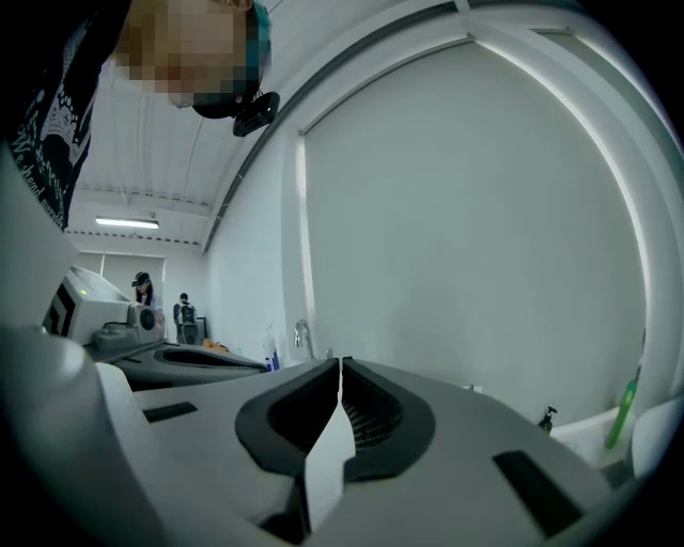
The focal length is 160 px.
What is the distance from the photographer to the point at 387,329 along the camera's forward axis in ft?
1.98

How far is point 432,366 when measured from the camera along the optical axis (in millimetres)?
480

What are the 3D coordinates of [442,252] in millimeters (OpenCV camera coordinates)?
(339, -74, 488)

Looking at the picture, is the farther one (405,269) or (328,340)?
(328,340)

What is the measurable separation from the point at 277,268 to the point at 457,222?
83.9cm

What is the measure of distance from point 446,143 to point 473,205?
290 mm

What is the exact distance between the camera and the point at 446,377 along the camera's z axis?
44.3 cm

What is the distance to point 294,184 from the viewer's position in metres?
0.99

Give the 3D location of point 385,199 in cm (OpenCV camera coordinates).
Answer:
(18.3, -32.2, 63.6)

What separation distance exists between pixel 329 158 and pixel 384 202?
0.55m

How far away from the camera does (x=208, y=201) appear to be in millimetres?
2114

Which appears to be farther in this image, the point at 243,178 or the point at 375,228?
the point at 243,178

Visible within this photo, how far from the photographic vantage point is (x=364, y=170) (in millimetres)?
708

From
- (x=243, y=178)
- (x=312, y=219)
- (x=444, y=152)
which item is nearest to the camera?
(x=444, y=152)

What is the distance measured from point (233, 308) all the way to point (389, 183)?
5.496 feet

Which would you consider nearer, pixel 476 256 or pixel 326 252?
pixel 476 256

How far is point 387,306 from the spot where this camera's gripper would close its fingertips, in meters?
0.54

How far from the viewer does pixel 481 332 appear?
39.2cm

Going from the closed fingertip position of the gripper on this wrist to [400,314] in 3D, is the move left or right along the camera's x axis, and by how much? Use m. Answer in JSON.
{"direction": "right", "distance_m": 0.225}

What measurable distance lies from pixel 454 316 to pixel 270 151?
5.668ft

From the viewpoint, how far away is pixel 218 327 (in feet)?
6.46

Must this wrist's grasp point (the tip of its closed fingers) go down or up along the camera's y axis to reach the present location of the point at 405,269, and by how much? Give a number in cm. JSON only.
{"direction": "up", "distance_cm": 7.1}

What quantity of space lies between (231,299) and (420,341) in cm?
171.5

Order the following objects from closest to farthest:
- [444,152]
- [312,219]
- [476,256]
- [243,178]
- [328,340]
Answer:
[476,256] → [444,152] → [328,340] → [312,219] → [243,178]

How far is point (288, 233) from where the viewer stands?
34.57 inches

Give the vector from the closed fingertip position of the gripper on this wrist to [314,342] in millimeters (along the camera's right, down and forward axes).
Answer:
(-143, 316, 727)

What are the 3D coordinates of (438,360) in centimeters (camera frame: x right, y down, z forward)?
(33.3, 29.7, 46.9)
